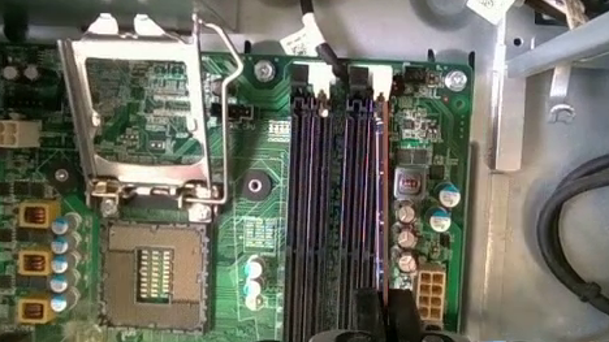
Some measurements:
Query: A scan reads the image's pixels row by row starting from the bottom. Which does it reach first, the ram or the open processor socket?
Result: the open processor socket
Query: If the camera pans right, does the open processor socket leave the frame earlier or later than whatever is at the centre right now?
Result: earlier
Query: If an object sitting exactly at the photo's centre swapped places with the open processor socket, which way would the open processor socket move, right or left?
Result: right
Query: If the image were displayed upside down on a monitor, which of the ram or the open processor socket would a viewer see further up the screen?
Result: the open processor socket
